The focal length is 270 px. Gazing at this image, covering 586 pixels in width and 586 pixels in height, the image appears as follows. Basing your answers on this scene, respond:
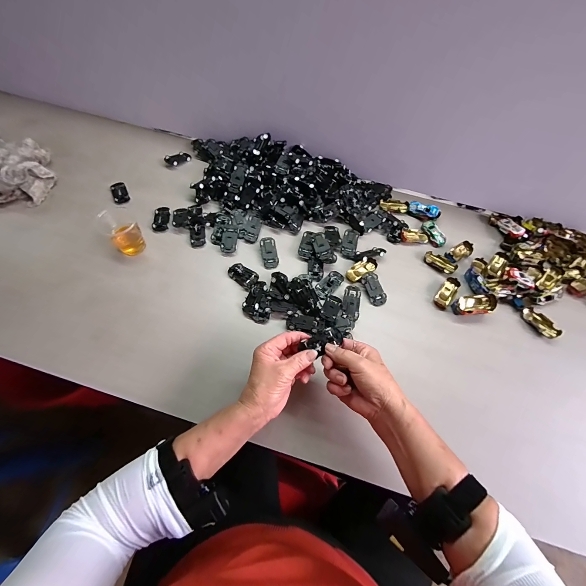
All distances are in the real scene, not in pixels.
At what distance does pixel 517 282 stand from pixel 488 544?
1.432 ft

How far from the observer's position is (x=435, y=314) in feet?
1.701

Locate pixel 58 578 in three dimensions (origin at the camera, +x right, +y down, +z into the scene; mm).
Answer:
(-205, 250, 240)

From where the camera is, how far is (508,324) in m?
0.507

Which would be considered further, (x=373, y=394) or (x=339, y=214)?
(x=339, y=214)

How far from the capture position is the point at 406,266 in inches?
21.92

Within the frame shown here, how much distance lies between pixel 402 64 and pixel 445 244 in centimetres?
96.4

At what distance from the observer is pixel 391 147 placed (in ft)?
4.168

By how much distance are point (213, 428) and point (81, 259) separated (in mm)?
426

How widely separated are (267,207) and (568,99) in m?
1.116

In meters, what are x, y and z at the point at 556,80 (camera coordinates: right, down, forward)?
(0.878, -0.707, 0.915)

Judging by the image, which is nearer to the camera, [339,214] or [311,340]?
[311,340]

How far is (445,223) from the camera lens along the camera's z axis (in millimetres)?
616

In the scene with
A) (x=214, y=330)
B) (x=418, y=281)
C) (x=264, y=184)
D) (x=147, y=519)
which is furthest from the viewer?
(x=264, y=184)

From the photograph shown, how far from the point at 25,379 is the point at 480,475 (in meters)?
1.186

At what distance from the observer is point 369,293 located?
50.7 cm

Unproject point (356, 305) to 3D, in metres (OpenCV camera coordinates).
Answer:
(0.112, 0.023, 0.487)

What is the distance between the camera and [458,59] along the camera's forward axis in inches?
40.80

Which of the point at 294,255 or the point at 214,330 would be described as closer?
the point at 214,330

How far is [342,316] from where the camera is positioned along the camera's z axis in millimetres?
477

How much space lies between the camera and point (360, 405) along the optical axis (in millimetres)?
345

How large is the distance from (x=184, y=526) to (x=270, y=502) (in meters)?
0.230

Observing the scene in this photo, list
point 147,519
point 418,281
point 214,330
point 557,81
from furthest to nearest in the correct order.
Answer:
point 557,81 > point 418,281 > point 214,330 > point 147,519
